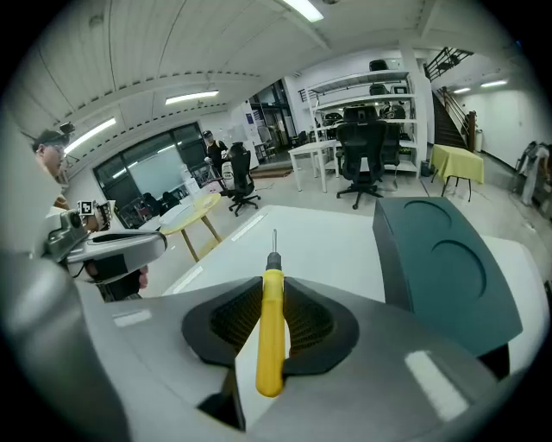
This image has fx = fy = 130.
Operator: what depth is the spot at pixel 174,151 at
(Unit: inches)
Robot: The camera is 134.1 inches from the spot at pixel 174,151.
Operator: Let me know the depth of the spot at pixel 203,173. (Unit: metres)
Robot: About 4.232 metres from the camera.
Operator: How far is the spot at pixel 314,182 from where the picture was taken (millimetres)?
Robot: 2564 millimetres from the camera.
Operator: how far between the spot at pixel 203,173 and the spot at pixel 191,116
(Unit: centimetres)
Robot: About 200.5 centimetres, straight-line.
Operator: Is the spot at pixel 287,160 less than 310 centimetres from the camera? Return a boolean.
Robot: False
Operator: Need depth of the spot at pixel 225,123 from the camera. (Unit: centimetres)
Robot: It's roughly 401.4 centimetres from the lens.
